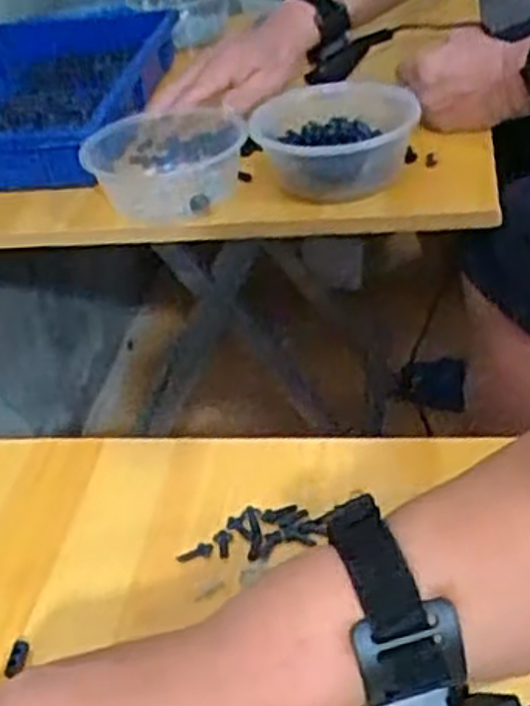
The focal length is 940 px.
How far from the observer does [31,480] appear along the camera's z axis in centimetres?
54.6

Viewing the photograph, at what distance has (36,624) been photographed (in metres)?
0.459

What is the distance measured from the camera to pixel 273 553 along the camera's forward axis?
0.478 metres

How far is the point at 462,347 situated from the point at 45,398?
611mm

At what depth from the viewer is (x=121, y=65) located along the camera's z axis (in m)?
1.052

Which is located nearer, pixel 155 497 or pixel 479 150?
pixel 155 497

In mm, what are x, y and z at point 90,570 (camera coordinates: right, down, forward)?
(-91, 114, 487)

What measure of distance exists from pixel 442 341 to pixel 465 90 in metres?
0.615

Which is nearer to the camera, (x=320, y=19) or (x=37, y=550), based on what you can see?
(x=37, y=550)

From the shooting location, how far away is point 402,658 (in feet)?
0.987

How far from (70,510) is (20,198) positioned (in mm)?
394

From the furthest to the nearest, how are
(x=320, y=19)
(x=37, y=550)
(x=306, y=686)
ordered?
1. (x=320, y=19)
2. (x=37, y=550)
3. (x=306, y=686)

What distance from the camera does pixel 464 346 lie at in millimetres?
1399

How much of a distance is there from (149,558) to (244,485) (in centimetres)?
6.8

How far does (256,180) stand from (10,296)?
43.9 cm

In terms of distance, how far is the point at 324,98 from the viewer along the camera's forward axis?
82.7 centimetres

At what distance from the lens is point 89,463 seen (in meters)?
0.552

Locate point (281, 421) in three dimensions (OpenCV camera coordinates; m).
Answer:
(0.025, 0.106, 1.432)

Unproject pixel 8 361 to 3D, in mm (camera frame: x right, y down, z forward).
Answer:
(-326, 12, 1206)

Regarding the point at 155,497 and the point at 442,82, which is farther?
the point at 442,82

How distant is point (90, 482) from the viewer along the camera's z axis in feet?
1.774

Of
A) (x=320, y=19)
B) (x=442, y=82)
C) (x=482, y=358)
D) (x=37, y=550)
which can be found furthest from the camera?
(x=482, y=358)

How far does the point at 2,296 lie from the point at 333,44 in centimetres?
48.3
